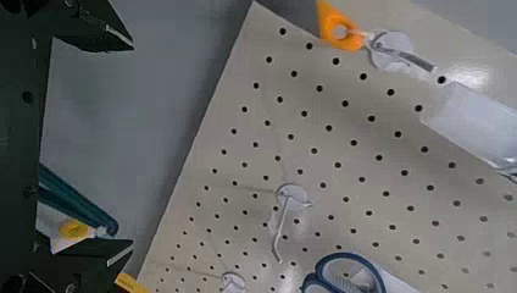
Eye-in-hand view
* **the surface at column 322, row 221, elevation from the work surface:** 2.7 centimetres
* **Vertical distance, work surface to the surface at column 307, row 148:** 2.7 centimetres
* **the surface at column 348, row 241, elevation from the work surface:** 2.6 centimetres
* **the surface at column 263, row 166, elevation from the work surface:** 2.8 centimetres
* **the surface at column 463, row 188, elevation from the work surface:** 2.4 centimetres
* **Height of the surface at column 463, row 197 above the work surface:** 2.4 centimetres
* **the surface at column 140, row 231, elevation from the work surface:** 0.0 centimetres
